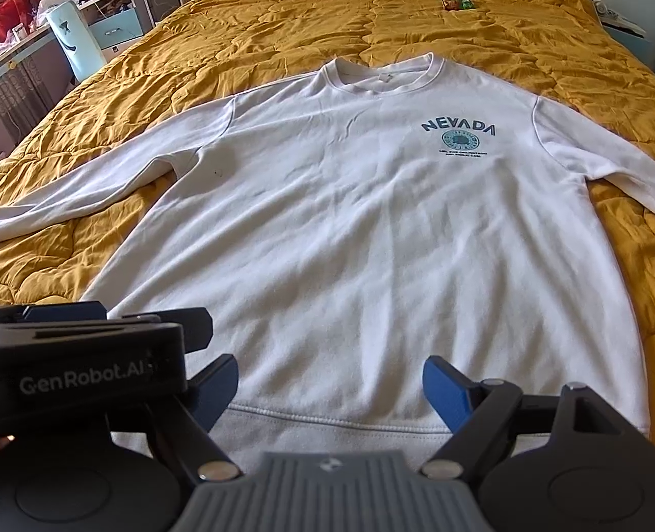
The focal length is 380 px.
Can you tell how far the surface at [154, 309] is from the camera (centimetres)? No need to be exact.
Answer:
Looks like 30 centimetres.
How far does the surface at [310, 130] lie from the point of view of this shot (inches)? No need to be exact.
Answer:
About 20 inches.
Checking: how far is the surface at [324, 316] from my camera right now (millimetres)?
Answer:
It's roughly 281 millimetres from the lens.
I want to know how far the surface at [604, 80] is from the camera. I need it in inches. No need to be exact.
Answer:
22 inches.
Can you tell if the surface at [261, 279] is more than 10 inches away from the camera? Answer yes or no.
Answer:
Yes
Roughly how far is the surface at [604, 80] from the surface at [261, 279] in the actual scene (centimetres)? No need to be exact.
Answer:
Around 79 centimetres.
